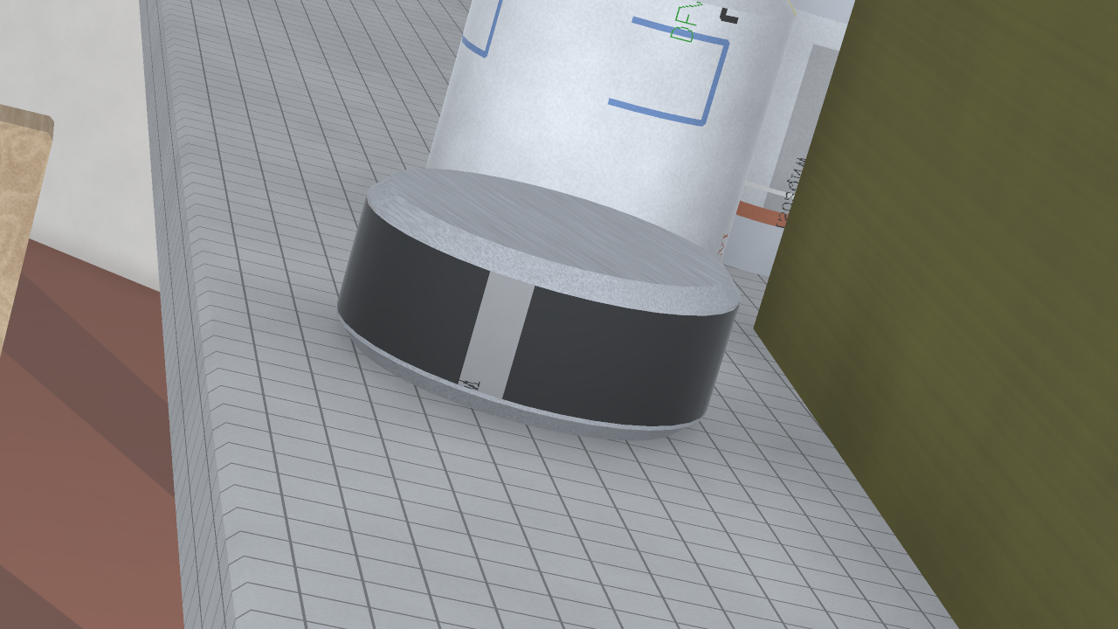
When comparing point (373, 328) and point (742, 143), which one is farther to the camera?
point (742, 143)

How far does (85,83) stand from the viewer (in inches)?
154.00

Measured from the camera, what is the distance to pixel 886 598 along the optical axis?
0.51 m

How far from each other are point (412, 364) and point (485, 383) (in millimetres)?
17

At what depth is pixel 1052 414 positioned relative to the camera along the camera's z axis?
1.594ft

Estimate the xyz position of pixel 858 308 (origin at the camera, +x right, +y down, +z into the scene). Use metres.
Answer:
(0.069, -0.001, 0.619)

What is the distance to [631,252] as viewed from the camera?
0.58 meters

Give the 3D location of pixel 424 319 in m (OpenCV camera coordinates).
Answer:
(-0.028, 0.001, 0.555)

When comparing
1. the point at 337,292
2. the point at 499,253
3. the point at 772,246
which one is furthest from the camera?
the point at 772,246

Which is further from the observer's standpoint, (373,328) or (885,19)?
(885,19)

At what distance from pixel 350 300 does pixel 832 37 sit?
237 mm

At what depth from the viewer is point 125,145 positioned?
3.90 meters

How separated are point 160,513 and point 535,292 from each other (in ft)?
8.23

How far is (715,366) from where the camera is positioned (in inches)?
22.79

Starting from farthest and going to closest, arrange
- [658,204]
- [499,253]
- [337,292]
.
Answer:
[658,204] → [337,292] → [499,253]

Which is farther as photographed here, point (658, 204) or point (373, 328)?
point (658, 204)

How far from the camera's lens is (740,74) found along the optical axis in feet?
2.26

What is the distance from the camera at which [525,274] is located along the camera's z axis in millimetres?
546

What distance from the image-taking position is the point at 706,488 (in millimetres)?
549

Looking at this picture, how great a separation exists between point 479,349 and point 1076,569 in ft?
0.47

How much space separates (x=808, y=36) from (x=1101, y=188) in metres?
0.28

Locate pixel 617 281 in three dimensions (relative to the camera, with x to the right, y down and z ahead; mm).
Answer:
(12, -7, 551)

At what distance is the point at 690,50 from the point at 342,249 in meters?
0.10
